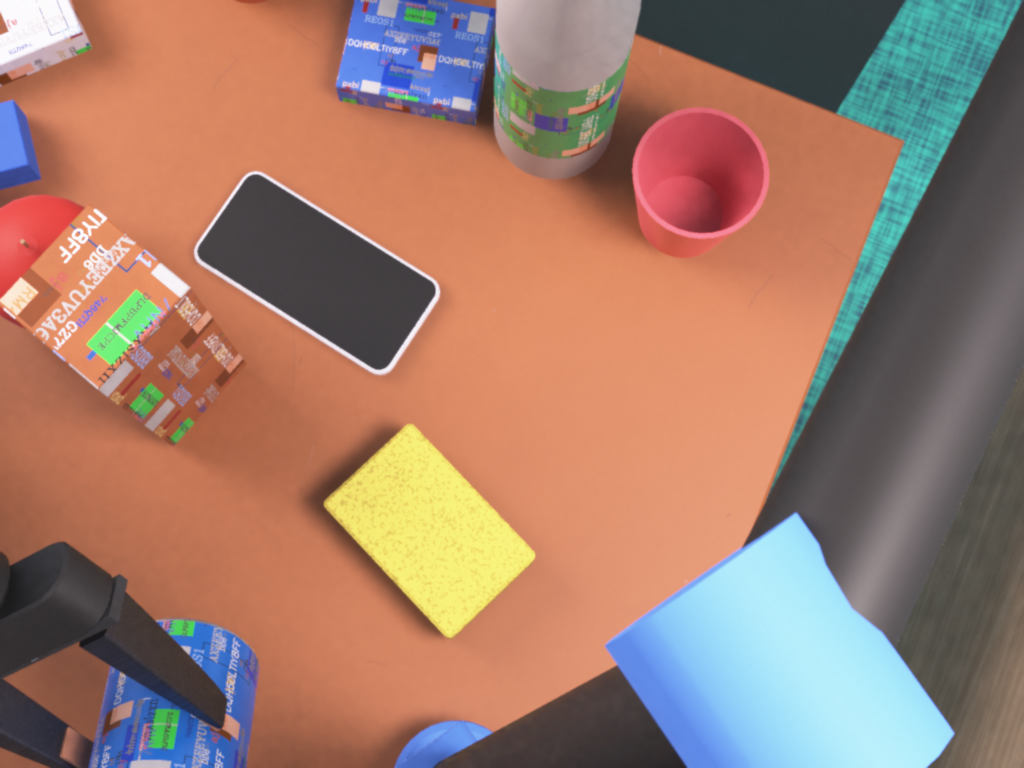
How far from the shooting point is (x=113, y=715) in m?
0.747

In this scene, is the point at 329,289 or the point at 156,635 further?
the point at 329,289

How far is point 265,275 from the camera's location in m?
0.974

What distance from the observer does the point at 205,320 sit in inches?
33.11

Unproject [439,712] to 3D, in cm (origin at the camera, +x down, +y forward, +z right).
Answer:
(19.6, 93.4, -4.3)

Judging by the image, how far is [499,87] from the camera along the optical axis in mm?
908

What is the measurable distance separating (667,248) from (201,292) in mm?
292

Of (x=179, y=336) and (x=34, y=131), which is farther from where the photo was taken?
(x=34, y=131)

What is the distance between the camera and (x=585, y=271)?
38.83 inches

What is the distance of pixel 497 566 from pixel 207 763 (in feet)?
0.789

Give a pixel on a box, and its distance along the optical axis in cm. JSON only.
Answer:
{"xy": [417, 57], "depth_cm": 98.3}

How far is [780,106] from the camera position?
1010 millimetres

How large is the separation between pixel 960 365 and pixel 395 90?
648 millimetres

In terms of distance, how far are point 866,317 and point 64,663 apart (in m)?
0.666

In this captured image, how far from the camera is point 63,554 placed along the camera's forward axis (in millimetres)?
670

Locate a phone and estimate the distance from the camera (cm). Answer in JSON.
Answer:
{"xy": [317, 273], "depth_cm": 97.4}

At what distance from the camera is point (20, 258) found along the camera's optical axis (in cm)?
90.4

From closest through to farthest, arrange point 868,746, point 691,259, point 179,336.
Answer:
point 868,746, point 179,336, point 691,259

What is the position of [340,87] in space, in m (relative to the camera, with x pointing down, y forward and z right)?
(-0.186, 0.980, -0.107)
